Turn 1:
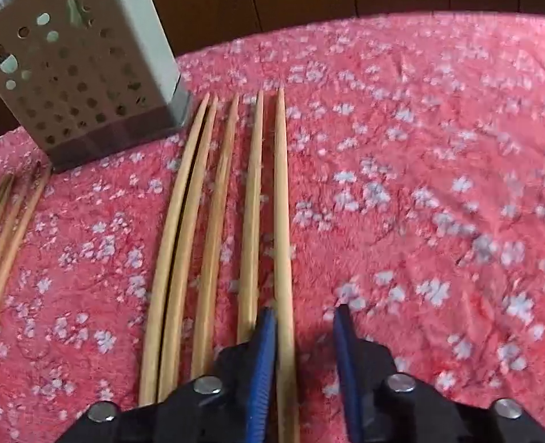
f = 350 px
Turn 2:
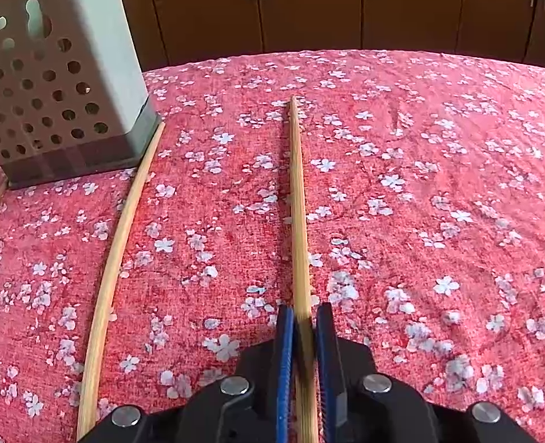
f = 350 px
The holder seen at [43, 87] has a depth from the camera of 0.165m.
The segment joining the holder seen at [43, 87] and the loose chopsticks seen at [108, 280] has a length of 0.122m.
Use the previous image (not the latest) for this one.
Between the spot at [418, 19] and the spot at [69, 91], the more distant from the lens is the spot at [418, 19].
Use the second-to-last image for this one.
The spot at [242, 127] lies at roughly 0.227m from the camera.
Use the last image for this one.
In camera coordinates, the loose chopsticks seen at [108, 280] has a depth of 0.149m.
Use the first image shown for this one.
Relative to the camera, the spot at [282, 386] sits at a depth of 0.116m.
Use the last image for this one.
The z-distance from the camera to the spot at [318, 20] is 1.163m.
